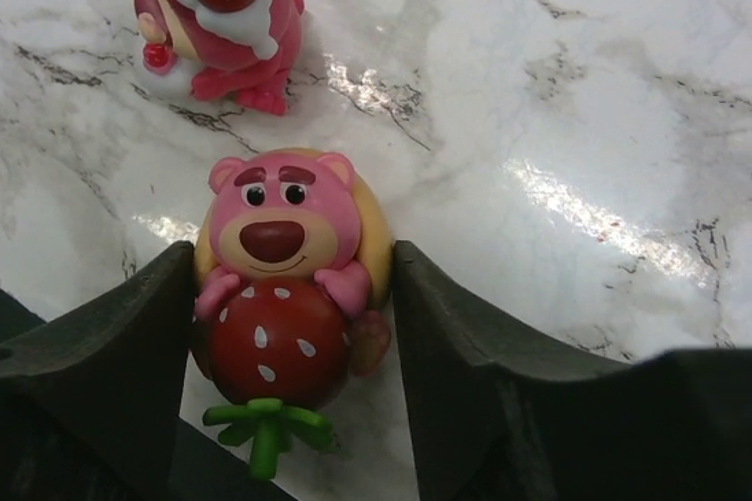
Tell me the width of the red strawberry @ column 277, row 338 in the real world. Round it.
0.03 meters
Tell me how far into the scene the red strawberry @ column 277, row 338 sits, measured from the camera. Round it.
0.11 meters
